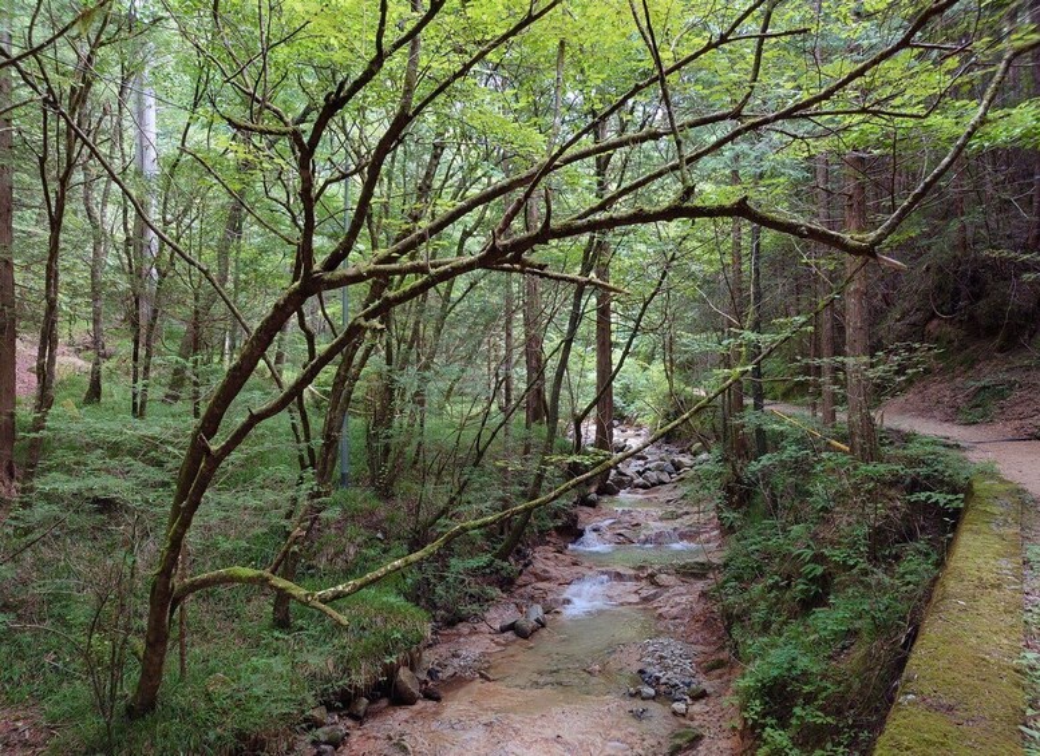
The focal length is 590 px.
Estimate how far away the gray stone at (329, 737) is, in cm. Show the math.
Endpoints: (312, 736), (347, 736)
Physical size ≈ 33.8 cm
Size in the image = 347 − 312 = 35 px
Distance from the camera = focal length × physical size ÷ size in the image = 590 × 33.8 ÷ 35 = 569.8 cm
